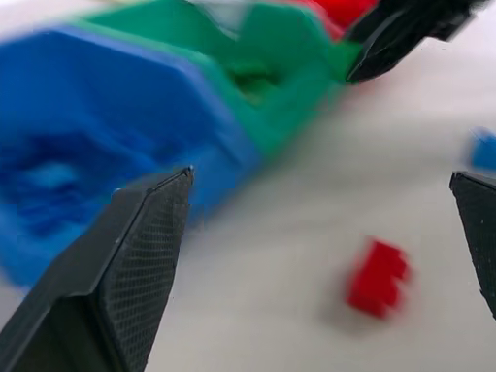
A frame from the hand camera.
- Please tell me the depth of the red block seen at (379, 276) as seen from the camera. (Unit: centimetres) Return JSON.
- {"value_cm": 18.1}
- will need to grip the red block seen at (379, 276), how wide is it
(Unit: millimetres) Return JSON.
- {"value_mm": 23}
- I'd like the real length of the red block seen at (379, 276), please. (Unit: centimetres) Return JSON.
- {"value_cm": 3.6}
